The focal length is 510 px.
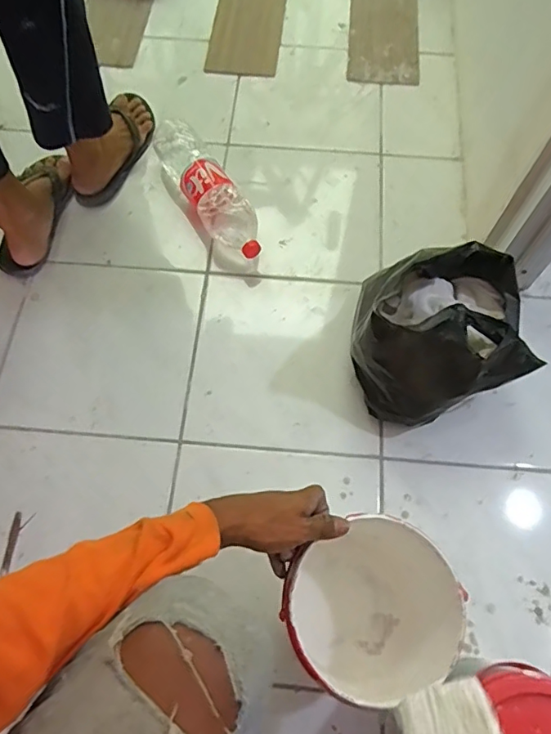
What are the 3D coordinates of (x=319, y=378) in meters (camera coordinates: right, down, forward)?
(0.069, 0.017, 0.801)

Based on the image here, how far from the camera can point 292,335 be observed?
837mm

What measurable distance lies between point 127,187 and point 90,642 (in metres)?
0.814

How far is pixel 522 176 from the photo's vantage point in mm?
704

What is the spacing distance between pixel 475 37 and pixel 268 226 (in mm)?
659

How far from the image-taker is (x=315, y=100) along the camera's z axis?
1.052m

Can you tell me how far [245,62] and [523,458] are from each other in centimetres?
96.7

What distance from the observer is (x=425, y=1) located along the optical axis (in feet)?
3.783

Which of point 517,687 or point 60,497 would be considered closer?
point 517,687

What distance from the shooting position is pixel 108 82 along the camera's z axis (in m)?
1.038

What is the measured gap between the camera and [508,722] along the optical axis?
45.9 centimetres

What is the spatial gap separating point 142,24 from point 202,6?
142mm

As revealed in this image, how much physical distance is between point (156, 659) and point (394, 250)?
0.756 meters

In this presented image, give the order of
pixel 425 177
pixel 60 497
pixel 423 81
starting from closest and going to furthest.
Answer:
pixel 60 497 < pixel 425 177 < pixel 423 81

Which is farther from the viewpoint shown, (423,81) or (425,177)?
(423,81)

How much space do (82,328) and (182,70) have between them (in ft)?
2.040

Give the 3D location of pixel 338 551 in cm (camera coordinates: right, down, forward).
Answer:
(8.5, 24.8, 68.4)

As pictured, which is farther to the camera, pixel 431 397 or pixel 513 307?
pixel 513 307

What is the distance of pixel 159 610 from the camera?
1.105 feet

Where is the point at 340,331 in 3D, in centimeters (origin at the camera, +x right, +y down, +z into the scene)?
(10.6, -5.8, 82.9)

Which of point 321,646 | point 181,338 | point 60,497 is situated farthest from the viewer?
point 181,338

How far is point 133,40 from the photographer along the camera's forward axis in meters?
1.132

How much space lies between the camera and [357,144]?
1.003 m
